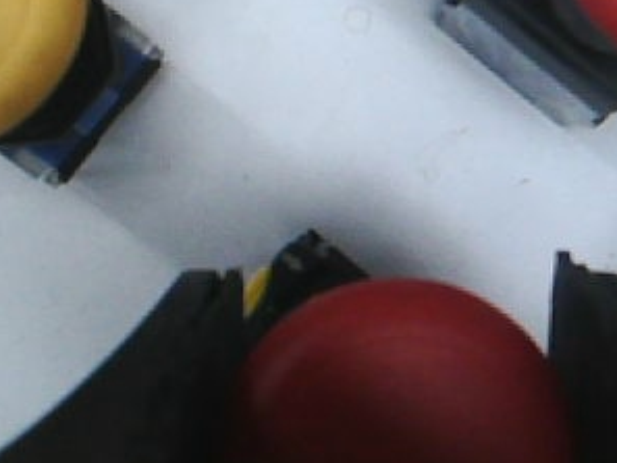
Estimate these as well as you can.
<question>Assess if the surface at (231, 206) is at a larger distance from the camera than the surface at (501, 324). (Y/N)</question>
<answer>Y</answer>
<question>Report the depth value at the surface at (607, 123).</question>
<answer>19.8 centimeters</answer>
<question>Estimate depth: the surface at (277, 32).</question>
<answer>19.3 centimeters</answer>
